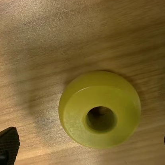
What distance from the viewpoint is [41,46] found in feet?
0.30

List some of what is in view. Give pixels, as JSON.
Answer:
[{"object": "yellow ring", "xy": [99, 97]}]

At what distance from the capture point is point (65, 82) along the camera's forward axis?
9.8 cm

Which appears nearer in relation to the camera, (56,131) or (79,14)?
(79,14)

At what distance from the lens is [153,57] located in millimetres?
88

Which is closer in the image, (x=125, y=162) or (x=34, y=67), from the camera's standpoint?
(x=34, y=67)

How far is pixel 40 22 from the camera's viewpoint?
85 mm

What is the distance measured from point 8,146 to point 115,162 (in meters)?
0.08

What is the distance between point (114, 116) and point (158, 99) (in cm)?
3.5

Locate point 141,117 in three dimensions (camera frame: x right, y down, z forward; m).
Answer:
(0.041, 0.024, 0.104)

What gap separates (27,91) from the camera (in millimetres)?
102

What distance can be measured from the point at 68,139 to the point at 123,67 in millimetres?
66

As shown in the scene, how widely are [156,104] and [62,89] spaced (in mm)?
62

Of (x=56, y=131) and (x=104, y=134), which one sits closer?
(x=104, y=134)

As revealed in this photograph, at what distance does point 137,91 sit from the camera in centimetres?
9.7

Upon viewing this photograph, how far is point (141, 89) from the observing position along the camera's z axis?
9.6 centimetres

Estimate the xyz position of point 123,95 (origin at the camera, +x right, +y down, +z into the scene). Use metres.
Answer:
(0.021, 0.007, 0.078)

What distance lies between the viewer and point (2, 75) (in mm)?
99
